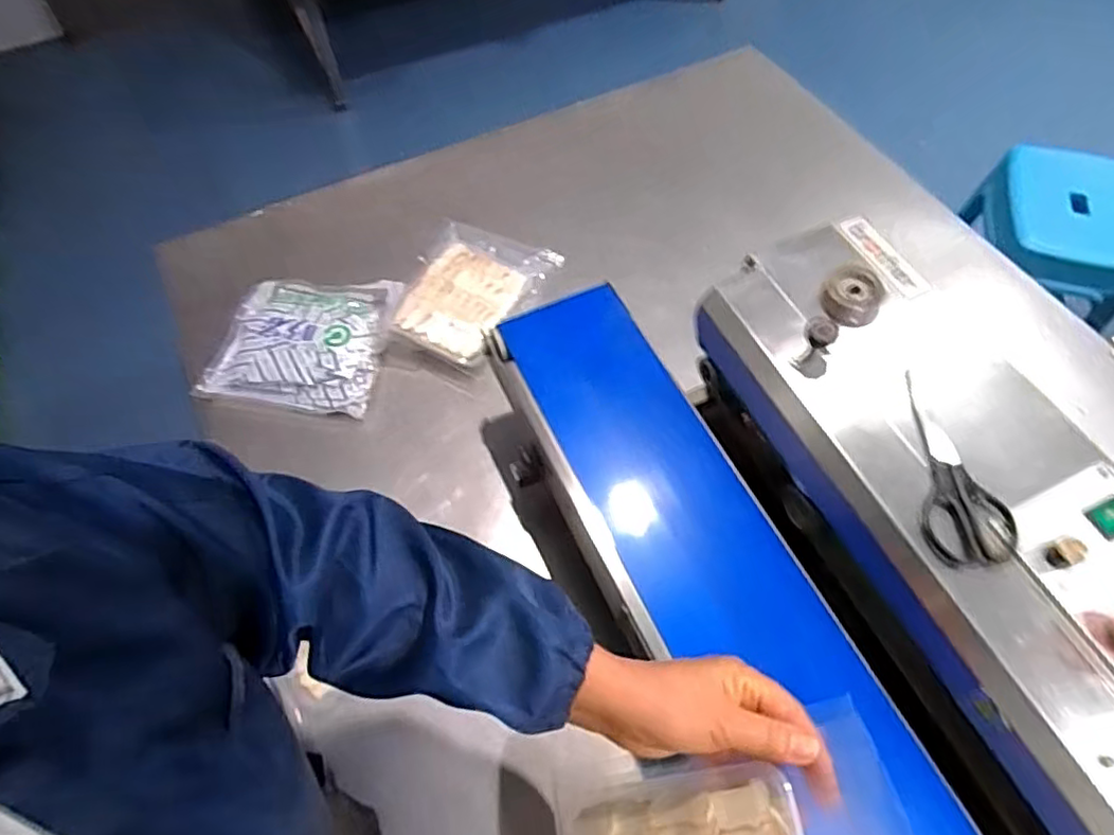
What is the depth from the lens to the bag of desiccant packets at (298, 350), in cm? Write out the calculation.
Edge pixels: (194, 394), (402, 285)
Actual size parallel to the image plane ≈ 30.4 cm
Apparent size = √((402 - 194)² + (394 - 285)²) = 235 px
Focal length ≈ 660 px
Distance = focal length × actual size / apparent size = 660 × 30.4 / 235 = 85.4 cm
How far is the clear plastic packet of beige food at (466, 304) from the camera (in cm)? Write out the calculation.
Edge pixels: (507, 238), (437, 356)
Actual size parallel to the image plane ≈ 18.5 cm
Apparent size = √((507 - 437)² + (356 - 238)²) = 137 px
Distance = focal length × actual size / apparent size = 660 × 18.5 / 137 = 89.1 cm
